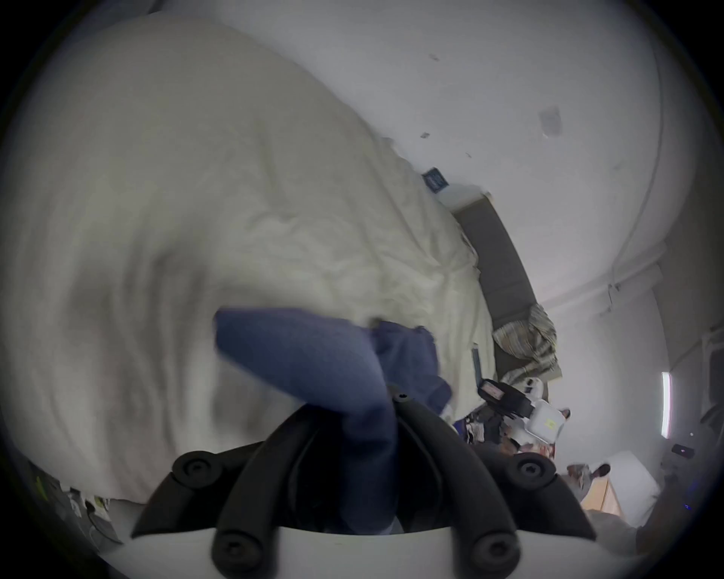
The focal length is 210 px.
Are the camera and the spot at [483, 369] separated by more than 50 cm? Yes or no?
Yes.
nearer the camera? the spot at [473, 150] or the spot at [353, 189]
The spot at [353, 189].
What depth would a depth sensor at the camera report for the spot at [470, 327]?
74.3 cm.
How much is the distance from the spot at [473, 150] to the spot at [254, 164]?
125.9 cm.
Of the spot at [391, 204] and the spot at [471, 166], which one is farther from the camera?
The spot at [471, 166].
